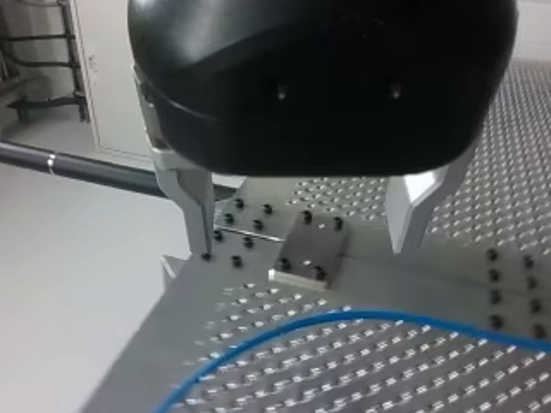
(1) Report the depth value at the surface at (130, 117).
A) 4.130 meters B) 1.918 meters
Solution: B
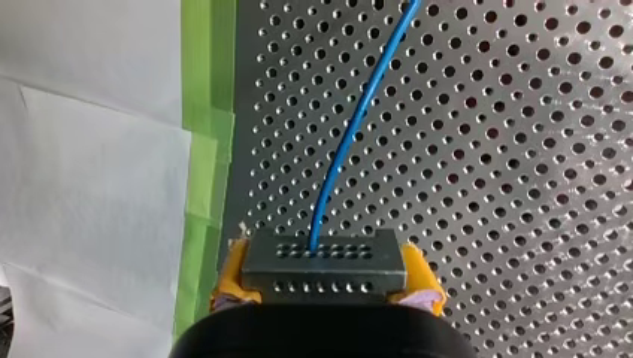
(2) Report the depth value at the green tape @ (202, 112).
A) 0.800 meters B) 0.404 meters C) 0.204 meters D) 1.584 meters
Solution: B
